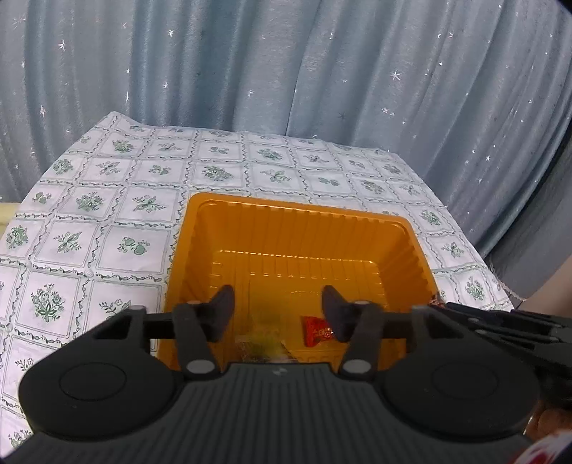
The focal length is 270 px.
pixel (104, 179) camera depth: 362 millimeters
pixel (242, 384) distance to camera: 54 millimeters
range pixel (242, 384) to pixel (403, 96): 728 millimeters
